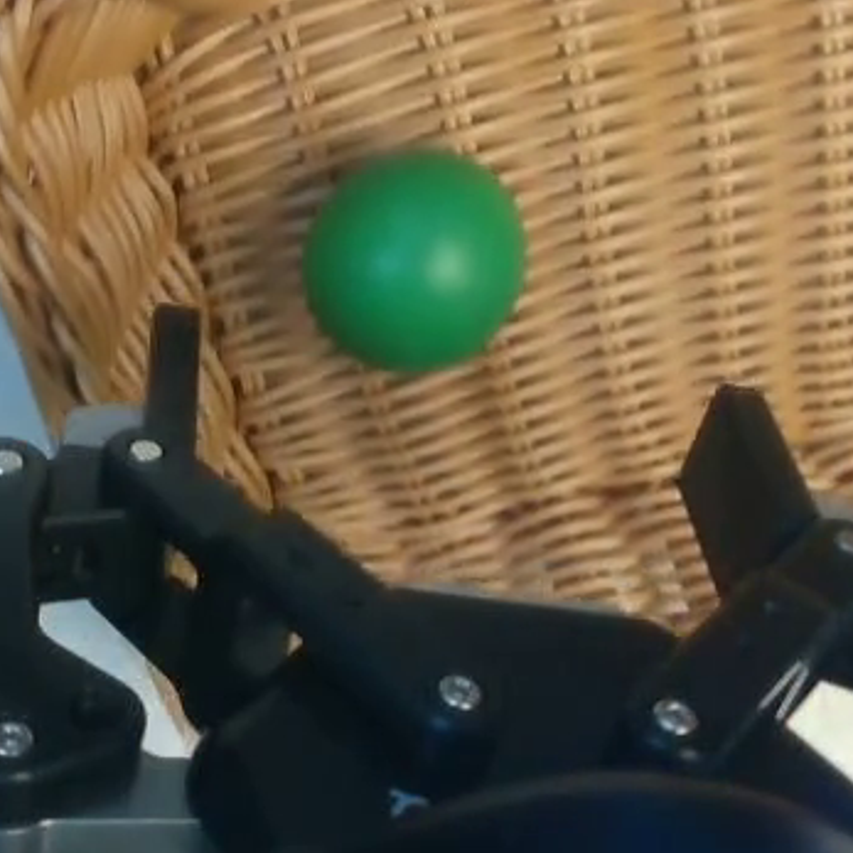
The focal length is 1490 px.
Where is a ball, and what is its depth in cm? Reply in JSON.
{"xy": [414, 261], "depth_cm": 26.0}
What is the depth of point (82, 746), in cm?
14.7
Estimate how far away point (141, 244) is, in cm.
30.3
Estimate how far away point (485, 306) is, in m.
0.268
